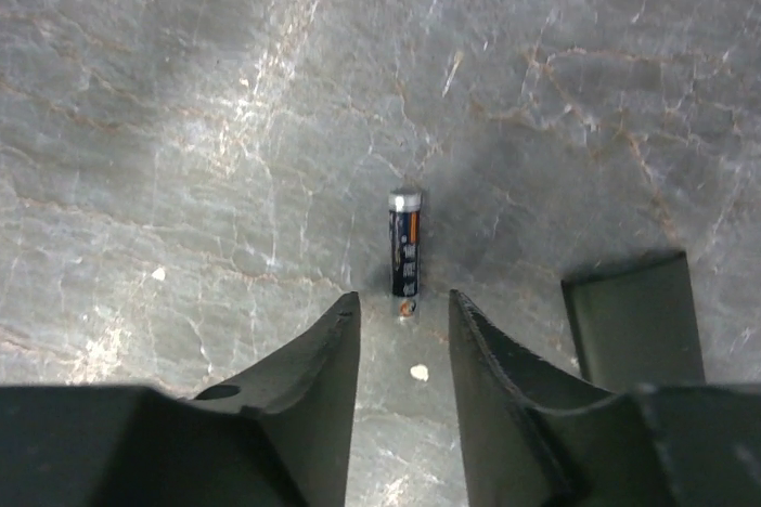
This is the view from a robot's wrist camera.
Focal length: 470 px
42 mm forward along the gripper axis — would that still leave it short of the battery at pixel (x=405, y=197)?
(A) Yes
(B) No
B
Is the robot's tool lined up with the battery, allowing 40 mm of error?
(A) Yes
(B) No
A
